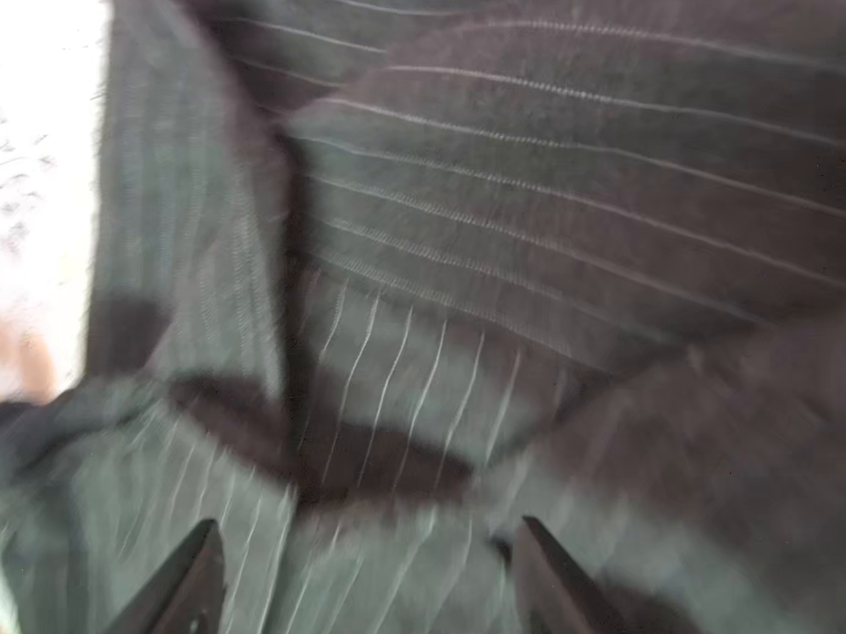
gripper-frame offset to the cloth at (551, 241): right 5.0 cm, up 4.2 cm, forward 5.2 cm
